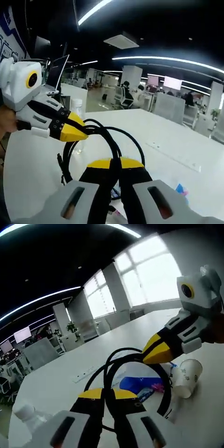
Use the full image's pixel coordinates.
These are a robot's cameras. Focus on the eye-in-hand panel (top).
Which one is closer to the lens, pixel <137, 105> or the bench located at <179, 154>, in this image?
the bench located at <179, 154>
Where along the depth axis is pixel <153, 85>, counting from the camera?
around 348.6cm
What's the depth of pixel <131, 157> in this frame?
around 32.4cm
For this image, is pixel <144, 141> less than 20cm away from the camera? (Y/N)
N
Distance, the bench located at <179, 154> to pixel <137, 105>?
around 326.8cm
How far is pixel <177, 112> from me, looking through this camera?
around 123.9cm
